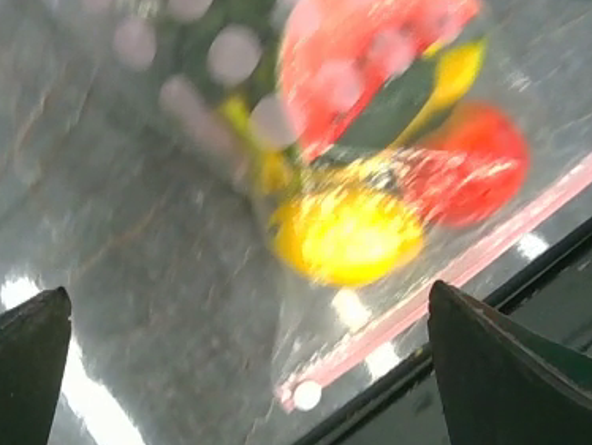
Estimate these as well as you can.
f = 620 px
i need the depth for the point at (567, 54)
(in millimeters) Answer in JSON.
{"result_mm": 496}

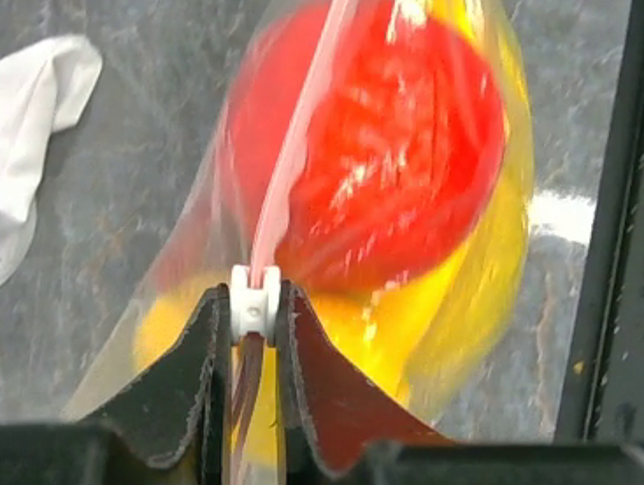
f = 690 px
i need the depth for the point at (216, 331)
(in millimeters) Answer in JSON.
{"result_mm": 116}

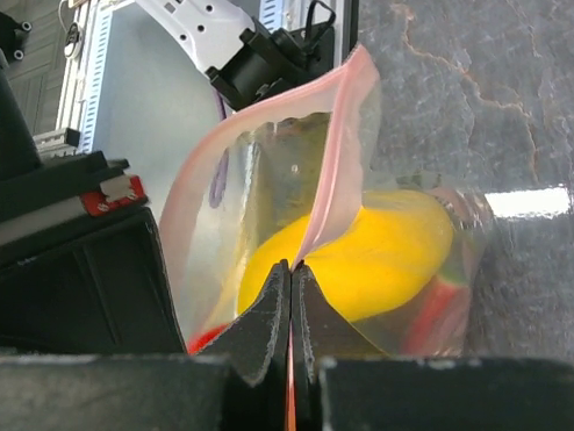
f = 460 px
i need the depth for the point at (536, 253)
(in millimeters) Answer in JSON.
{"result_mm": 389}

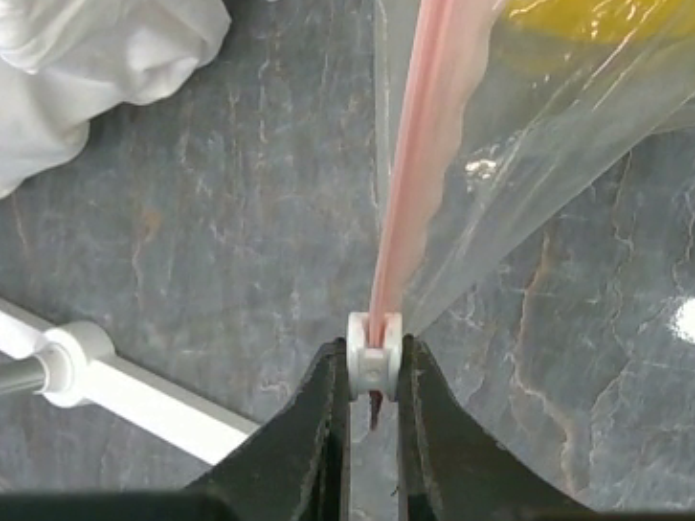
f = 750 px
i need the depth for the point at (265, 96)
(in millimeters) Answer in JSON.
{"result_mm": 448}

